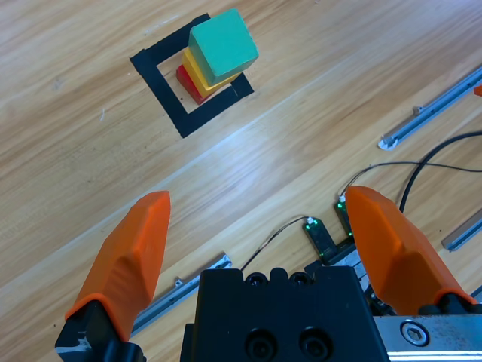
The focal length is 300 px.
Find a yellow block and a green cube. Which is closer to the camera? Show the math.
Yellow block: at (190, 63), depth ≈ 26.4 cm
Green cube: at (223, 48), depth ≈ 22.7 cm
Comparison: 22.7 < 26.4
Closer to the camera: green cube
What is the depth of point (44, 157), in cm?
31.5
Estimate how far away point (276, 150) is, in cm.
36.9
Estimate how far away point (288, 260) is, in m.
0.389
